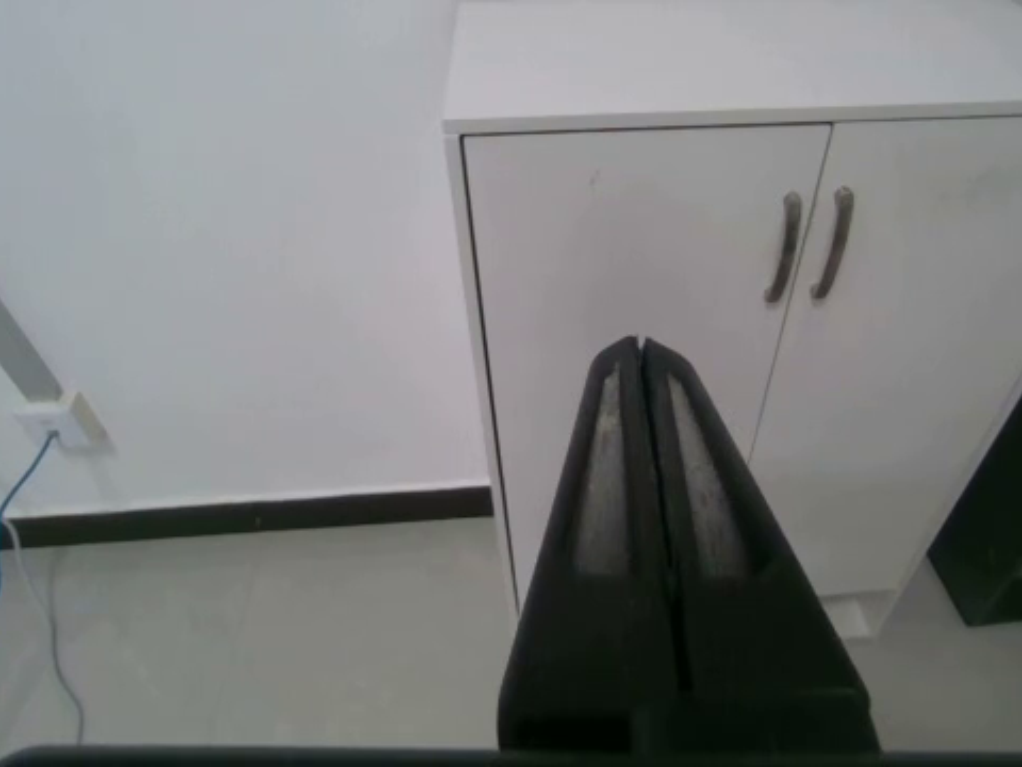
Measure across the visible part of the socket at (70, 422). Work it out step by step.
True size: about 9.1 cm
Endpoints: (30, 435), (95, 415)
Size in pixels = sqrt((95 - 30)^2 + (435 - 415)^2) = 68 px
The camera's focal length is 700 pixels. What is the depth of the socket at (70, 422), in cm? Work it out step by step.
Distance = focal length * true size / size in pixels = 700 * 9.1 / 68 = 93.7 cm
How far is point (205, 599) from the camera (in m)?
1.021
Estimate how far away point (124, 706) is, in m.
0.923
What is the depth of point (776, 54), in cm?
50.2
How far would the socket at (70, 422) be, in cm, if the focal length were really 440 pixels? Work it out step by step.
Distance = focal length * true size / size in pixels = 440 * 9.1 / 68 = 58.9 cm
